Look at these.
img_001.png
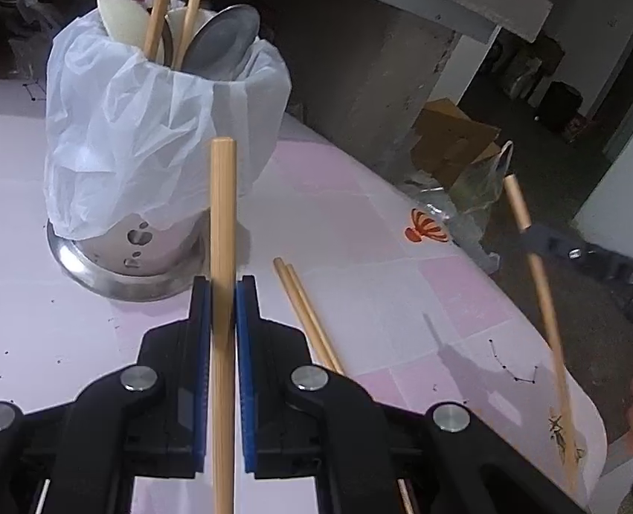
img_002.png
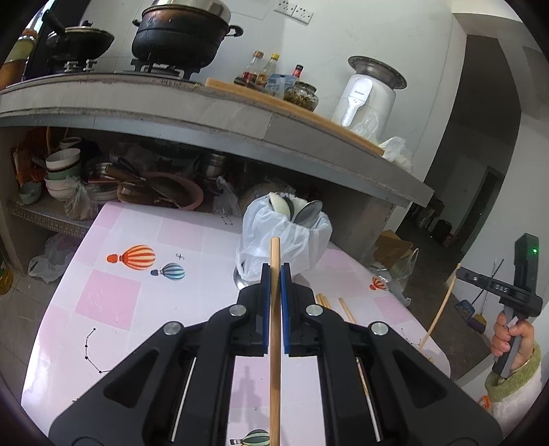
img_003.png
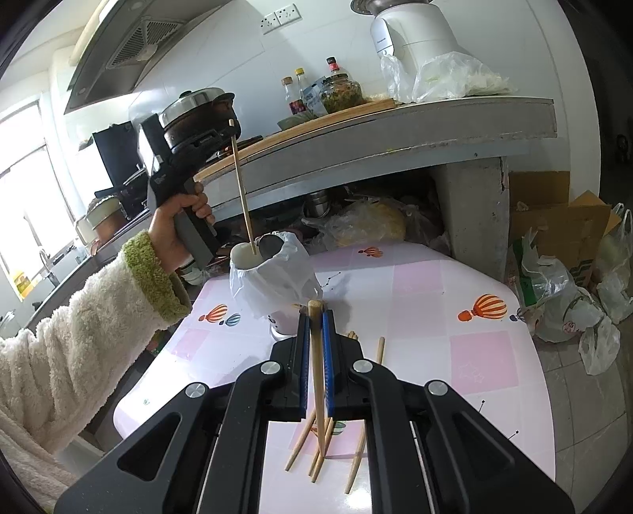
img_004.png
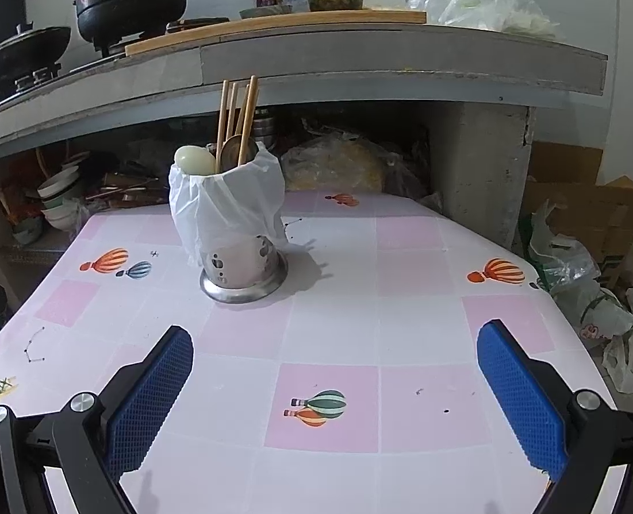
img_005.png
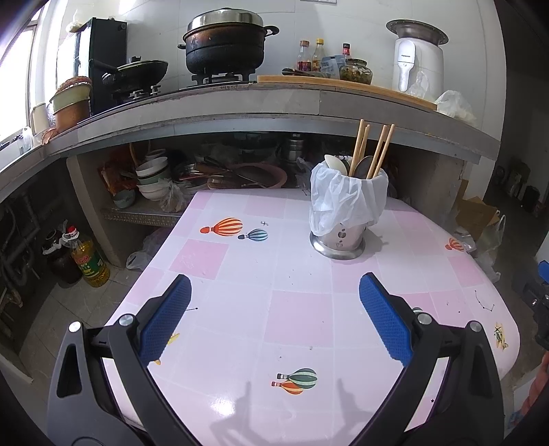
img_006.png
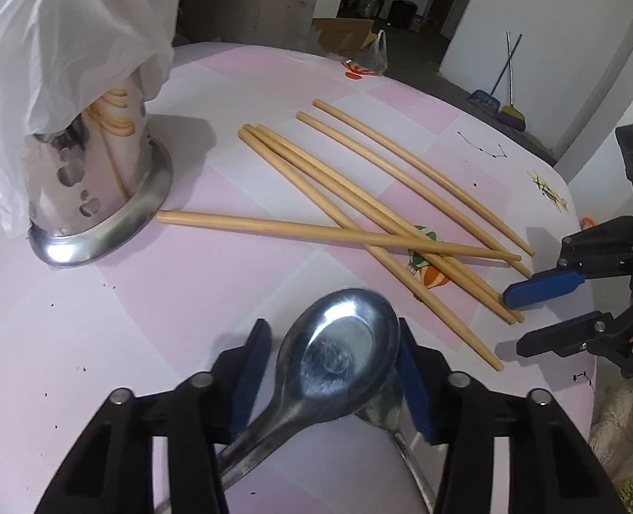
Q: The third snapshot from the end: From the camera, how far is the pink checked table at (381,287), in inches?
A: 16.9 inches.
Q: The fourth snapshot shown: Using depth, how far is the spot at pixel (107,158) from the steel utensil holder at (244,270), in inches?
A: 41.5 inches.
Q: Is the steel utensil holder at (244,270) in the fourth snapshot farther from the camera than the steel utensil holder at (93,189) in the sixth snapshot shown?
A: Yes.
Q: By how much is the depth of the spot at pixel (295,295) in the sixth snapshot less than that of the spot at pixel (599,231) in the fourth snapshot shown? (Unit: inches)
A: 24.2 inches.
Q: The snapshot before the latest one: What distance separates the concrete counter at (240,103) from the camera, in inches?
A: 15.9 inches.
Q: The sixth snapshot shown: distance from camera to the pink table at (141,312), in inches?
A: 4.8 inches.
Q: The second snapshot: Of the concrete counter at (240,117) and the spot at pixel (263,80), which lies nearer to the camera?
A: The concrete counter at (240,117).
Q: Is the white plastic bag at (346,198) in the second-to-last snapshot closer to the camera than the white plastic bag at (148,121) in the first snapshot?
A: No.
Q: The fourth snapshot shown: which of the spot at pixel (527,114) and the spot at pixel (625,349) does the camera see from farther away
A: The spot at pixel (625,349).
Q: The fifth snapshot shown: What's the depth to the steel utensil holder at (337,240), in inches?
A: 14.9 inches.
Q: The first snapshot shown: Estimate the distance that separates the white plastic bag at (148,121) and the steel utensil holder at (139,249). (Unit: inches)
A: 4.1 inches.
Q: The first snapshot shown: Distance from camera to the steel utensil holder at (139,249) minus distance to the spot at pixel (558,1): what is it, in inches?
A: -138.0 inches.
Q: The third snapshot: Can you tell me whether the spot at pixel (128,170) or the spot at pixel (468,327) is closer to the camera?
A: The spot at pixel (468,327).
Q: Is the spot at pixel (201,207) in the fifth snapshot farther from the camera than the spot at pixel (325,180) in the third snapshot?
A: Yes.
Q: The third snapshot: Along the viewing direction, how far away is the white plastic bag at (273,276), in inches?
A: 13.6 inches.
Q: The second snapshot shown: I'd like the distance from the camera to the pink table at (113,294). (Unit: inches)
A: 9.3 inches.
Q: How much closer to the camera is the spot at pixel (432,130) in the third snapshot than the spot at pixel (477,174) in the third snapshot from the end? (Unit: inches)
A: 9.1 inches.
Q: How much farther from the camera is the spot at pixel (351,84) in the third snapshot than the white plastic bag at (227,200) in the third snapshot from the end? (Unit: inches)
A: 8.3 inches.
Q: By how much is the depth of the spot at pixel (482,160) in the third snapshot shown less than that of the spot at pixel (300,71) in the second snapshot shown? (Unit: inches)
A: 16.2 inches.
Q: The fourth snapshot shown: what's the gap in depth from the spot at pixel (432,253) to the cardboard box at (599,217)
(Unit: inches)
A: 10.1 inches.
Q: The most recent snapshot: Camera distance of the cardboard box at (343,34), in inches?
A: 29.5 inches.
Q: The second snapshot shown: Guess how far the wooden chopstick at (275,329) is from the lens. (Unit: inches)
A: 4.3 inches.
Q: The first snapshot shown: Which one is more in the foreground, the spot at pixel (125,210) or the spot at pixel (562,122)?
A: The spot at pixel (125,210).
